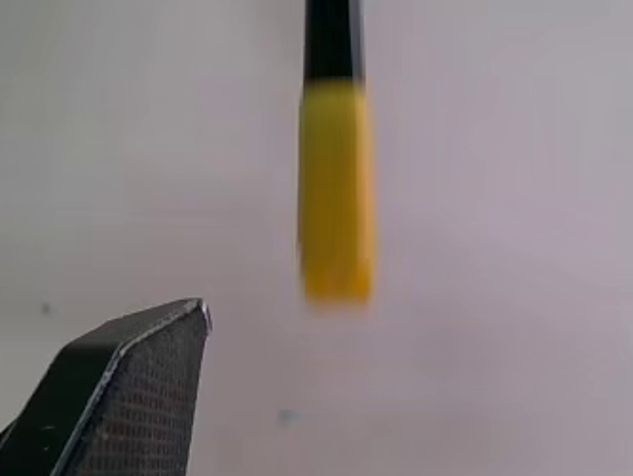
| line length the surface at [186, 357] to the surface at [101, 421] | 1.1 inches. |
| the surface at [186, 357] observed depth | 3.8 inches. |
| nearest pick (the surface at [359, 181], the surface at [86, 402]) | The surface at [86, 402]. |
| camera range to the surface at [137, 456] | 2.9 inches. |
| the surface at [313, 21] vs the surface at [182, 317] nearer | The surface at [182, 317]. |
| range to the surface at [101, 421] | 2.6 inches. |
